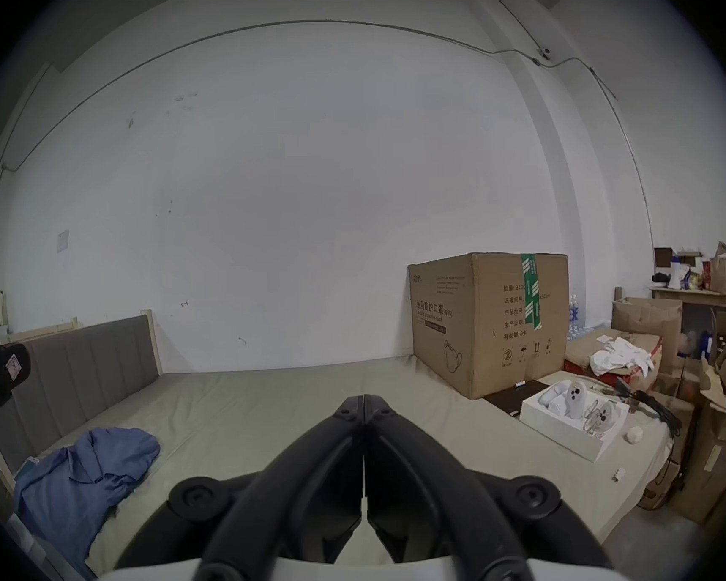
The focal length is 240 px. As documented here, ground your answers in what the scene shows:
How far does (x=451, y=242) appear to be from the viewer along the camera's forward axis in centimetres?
134.3

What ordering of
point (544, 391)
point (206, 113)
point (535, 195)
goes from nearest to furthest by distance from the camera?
point (544, 391)
point (206, 113)
point (535, 195)

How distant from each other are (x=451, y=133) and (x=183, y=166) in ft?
5.67

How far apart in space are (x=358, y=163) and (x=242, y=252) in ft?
2.62

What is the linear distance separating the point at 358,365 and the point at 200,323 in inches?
35.05

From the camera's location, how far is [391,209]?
1282mm

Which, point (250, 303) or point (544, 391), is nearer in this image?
point (544, 391)

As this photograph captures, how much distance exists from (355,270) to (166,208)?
1195 millimetres

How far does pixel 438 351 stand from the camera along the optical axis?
3.269 feet

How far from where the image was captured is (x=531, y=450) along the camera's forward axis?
39.7cm

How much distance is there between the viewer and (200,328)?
3.639 ft

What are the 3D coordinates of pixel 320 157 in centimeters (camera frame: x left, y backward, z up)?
(23.9, -120.8, 74.9)

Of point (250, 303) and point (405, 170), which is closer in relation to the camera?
point (250, 303)

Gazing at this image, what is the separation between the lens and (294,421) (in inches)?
26.12

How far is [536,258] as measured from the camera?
2.442 ft

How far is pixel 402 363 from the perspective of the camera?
117.1 centimetres

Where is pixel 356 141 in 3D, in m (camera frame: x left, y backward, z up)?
(0.039, -1.240, 0.878)

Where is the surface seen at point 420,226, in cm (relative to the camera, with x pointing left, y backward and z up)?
(-32.5, -131.0, 36.5)

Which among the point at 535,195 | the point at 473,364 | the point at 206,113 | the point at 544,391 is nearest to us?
the point at 544,391

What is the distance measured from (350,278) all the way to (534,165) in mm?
1780

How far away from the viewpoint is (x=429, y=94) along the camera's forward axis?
1.30 m

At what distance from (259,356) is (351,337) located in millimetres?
510
